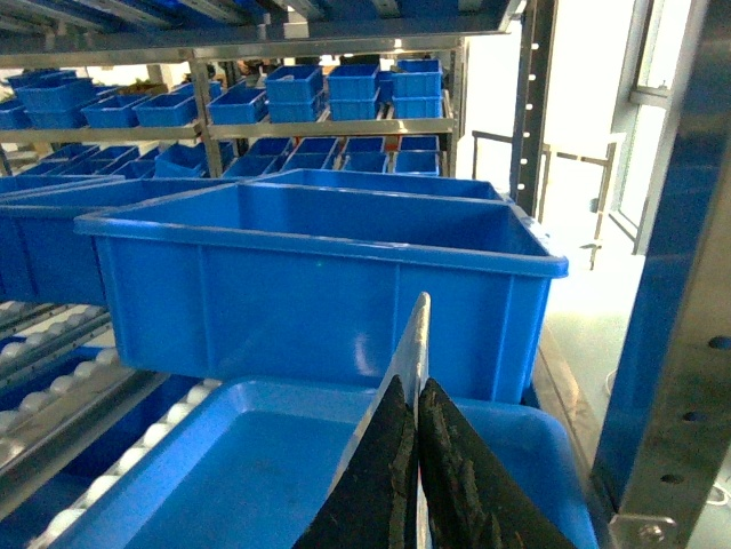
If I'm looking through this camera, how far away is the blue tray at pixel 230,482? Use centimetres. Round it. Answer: 37 cm
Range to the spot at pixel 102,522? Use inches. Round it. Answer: 12 in
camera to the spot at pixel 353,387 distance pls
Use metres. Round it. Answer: 0.46 m
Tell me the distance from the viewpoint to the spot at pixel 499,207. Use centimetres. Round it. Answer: 72 cm
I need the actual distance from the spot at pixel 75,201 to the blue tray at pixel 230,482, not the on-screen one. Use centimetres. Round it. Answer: 76 cm
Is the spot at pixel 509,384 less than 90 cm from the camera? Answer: yep
